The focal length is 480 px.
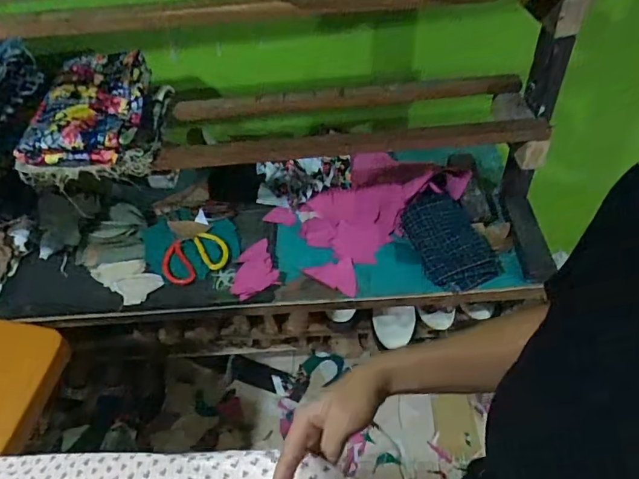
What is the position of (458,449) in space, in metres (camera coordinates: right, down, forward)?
(0.375, 0.567, 1.294)

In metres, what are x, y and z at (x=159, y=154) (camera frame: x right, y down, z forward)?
(-0.268, -0.143, 0.807)

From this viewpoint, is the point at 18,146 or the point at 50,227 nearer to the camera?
the point at 18,146

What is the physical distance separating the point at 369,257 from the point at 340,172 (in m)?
0.220

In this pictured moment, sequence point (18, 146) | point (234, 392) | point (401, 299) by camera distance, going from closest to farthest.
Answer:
1. point (18, 146)
2. point (401, 299)
3. point (234, 392)

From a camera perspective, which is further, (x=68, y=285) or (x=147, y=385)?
(x=147, y=385)

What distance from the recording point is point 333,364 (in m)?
1.458

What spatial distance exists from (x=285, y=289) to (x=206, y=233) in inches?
8.58

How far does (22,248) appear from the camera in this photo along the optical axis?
3.322ft

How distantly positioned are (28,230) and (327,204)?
0.640 metres

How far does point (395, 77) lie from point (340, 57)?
0.490 feet

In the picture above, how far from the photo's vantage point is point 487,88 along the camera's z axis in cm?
92.3

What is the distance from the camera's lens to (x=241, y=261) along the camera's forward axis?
94.6 cm

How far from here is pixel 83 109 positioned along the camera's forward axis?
819mm

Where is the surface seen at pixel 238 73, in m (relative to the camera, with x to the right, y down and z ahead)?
(-0.177, -0.363, 1.047)

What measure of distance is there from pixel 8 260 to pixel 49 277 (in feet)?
0.320

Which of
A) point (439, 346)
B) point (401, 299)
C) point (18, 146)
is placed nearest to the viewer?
point (439, 346)

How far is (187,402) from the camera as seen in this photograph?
1.392 meters

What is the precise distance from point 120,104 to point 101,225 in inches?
10.62

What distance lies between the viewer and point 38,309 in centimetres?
89.7

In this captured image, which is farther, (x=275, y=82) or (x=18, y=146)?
(x=275, y=82)

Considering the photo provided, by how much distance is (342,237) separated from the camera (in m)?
0.987

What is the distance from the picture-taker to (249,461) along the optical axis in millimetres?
432
